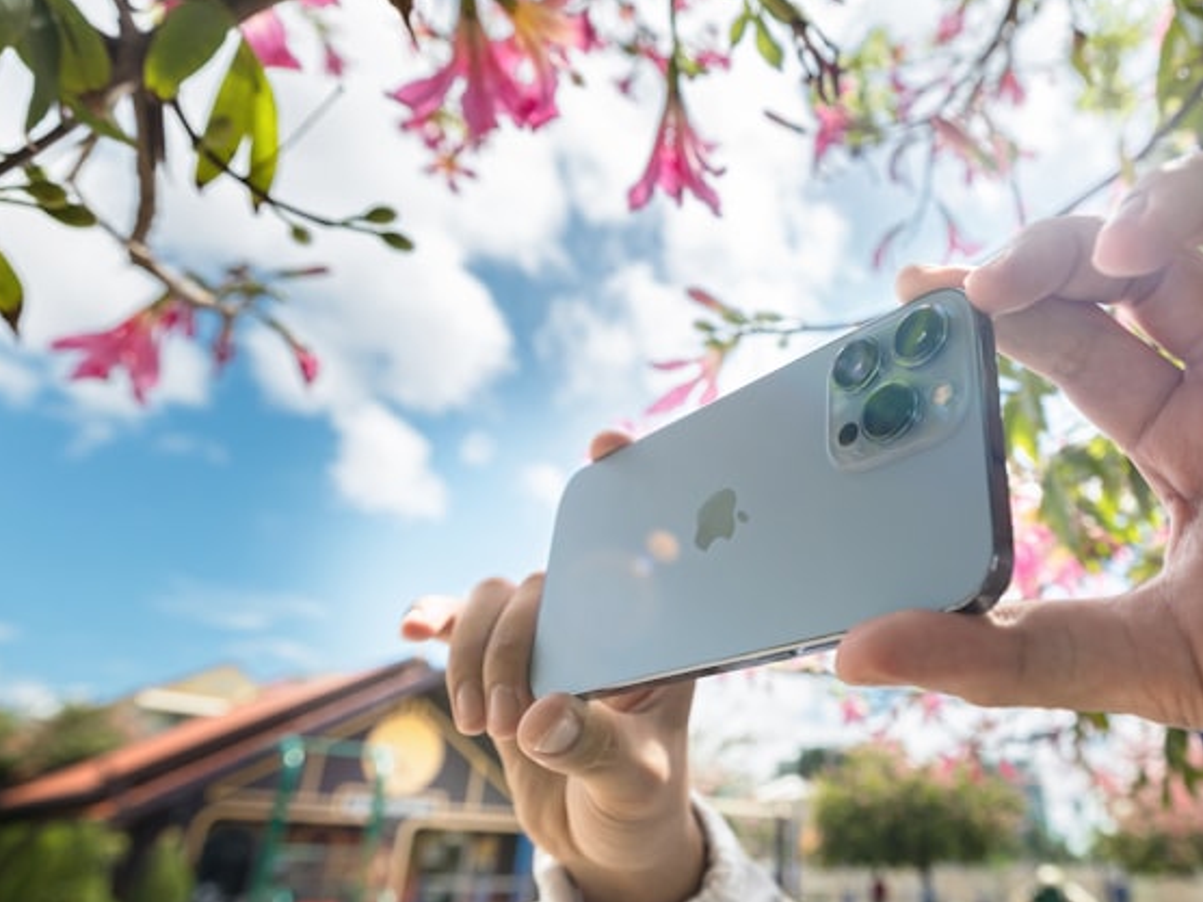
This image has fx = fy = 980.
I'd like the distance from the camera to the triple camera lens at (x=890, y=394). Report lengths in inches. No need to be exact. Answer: 10
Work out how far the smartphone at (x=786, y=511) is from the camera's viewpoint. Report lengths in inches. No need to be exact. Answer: 10
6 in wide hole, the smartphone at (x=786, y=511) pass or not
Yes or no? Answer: yes
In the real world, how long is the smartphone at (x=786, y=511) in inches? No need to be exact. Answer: 5
